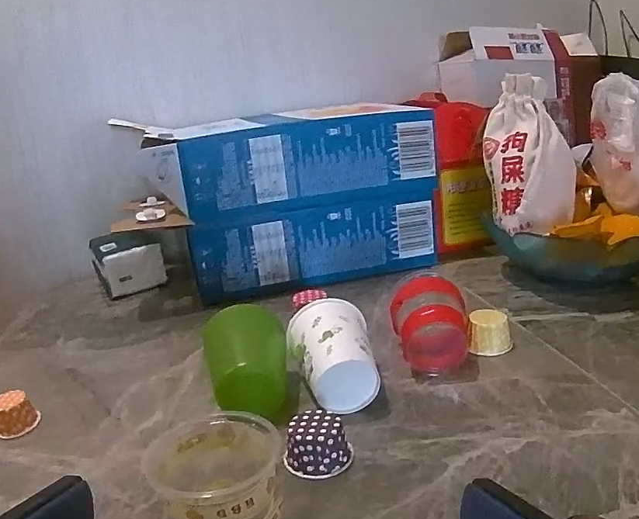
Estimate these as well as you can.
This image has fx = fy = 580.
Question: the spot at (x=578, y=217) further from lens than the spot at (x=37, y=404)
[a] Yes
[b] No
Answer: a

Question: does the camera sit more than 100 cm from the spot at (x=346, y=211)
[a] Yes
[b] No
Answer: b

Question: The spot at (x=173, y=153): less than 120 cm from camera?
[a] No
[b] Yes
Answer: b

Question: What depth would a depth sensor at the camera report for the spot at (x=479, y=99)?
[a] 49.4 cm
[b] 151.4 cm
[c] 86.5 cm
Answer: c

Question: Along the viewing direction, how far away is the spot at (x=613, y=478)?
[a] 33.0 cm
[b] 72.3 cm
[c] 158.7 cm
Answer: a

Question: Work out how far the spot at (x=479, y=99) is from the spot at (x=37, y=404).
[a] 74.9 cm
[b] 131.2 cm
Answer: a

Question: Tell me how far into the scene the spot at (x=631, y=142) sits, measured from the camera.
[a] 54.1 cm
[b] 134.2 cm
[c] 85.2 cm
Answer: a

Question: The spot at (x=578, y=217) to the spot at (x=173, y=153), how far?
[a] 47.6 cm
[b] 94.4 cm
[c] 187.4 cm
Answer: a

